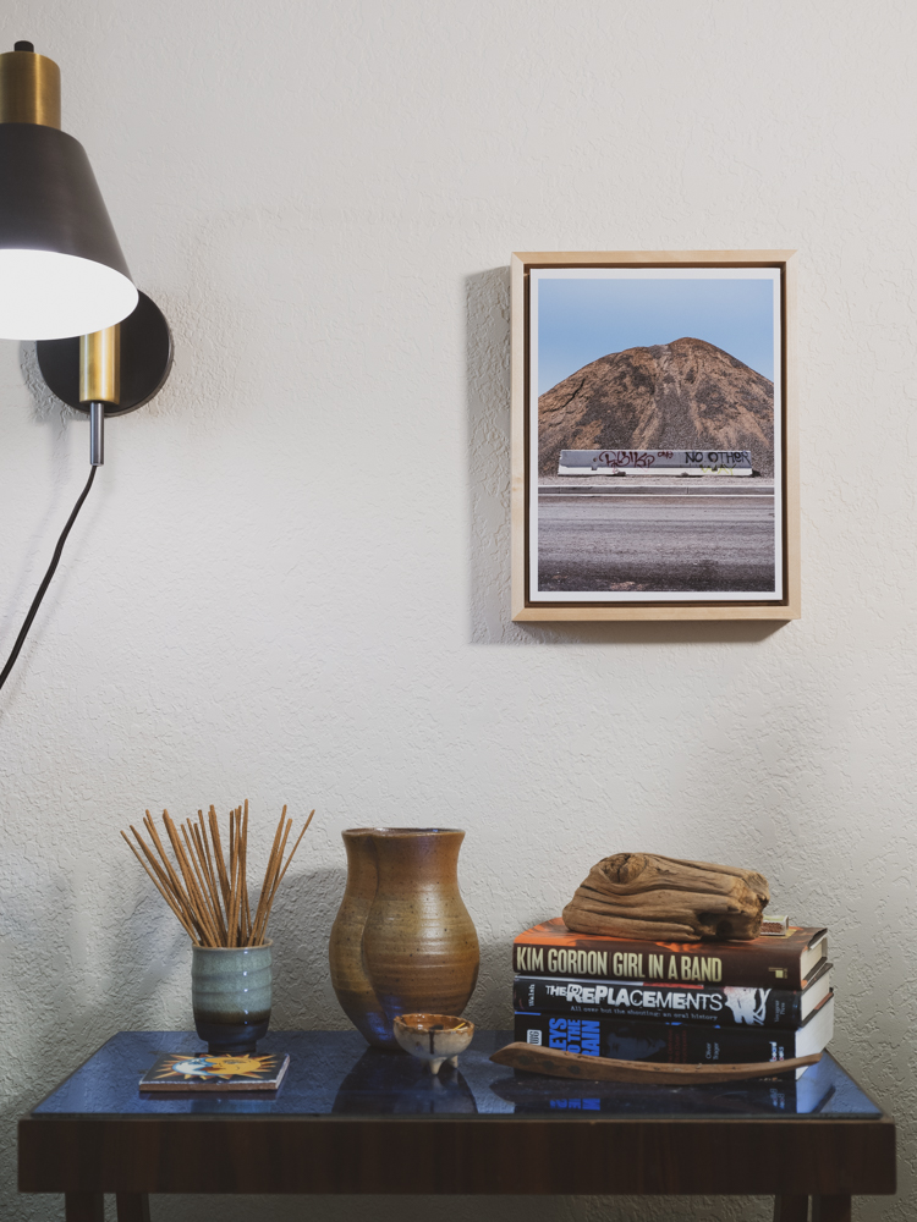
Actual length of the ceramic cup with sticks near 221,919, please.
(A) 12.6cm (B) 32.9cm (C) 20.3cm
(C)

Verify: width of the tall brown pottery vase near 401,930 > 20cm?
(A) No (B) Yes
(A)

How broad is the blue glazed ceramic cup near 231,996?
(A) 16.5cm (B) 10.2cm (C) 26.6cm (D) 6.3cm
(D)

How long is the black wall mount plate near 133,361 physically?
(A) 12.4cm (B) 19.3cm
(A)

